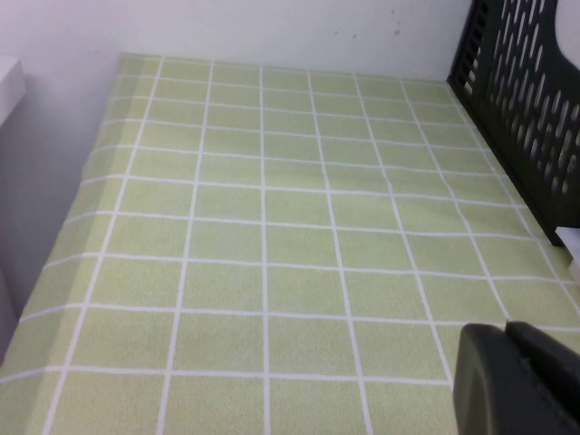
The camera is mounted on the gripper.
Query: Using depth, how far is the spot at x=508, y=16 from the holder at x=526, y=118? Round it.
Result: 10cm.
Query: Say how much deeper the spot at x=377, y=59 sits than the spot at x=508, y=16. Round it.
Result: 11cm.
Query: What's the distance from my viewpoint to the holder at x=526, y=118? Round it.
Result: 45cm.
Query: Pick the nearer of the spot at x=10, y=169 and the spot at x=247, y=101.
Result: The spot at x=247, y=101.
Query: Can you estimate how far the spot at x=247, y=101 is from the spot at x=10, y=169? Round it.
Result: 32cm.
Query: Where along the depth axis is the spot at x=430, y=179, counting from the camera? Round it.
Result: 45cm.
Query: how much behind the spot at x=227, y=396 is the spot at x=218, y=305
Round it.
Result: 4cm.
